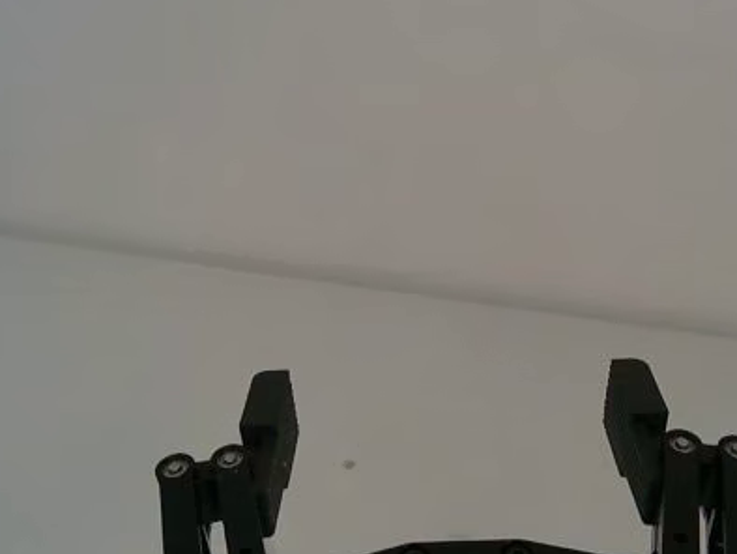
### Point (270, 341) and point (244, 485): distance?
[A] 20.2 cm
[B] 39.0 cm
B

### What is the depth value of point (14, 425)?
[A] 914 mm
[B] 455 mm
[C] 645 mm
B

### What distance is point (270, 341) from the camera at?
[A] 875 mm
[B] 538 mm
B

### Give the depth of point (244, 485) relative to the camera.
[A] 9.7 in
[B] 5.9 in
B

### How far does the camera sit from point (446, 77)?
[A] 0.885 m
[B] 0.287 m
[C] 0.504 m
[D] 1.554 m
C

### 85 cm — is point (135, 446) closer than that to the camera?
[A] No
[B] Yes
B

